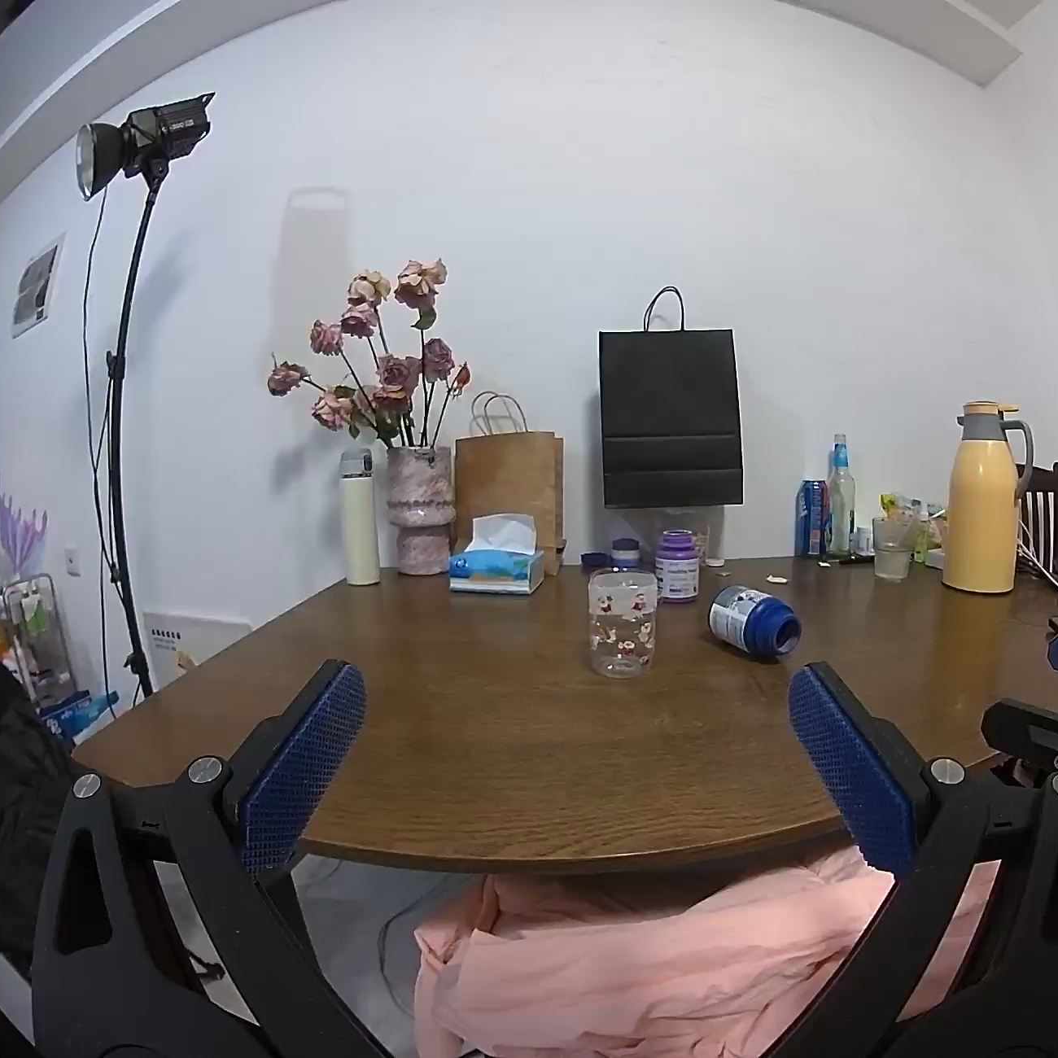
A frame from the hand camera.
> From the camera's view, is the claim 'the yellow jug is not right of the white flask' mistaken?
Yes.
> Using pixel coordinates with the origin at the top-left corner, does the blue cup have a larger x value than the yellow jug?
No.
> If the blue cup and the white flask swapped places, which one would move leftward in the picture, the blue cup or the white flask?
The blue cup.
